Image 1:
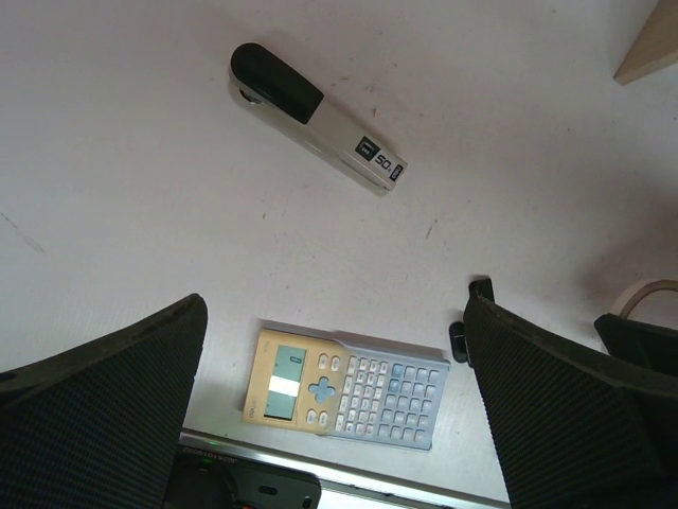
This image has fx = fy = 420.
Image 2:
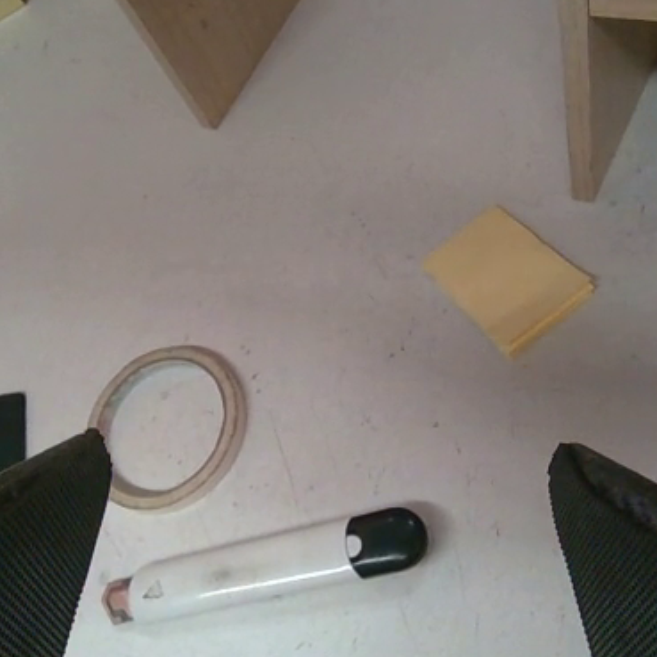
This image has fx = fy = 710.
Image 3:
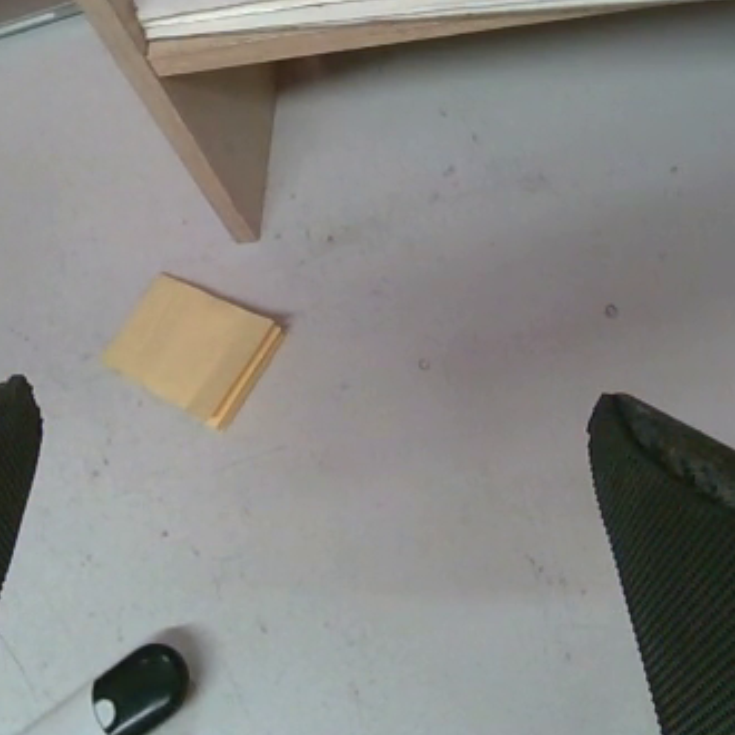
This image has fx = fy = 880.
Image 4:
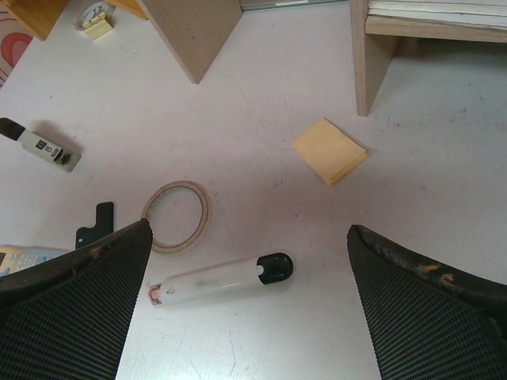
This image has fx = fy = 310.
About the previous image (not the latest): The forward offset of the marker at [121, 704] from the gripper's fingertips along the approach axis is 0.007 meters.
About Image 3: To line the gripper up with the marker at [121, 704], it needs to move 0.070 meters left.
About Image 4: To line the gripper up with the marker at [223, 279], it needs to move 0.029 meters left.
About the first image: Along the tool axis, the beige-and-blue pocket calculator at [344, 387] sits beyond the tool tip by 0.050 meters.
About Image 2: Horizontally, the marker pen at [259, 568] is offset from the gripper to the left.
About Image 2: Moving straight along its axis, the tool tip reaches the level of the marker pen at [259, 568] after 0.053 meters.
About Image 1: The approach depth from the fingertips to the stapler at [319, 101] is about 0.182 meters.
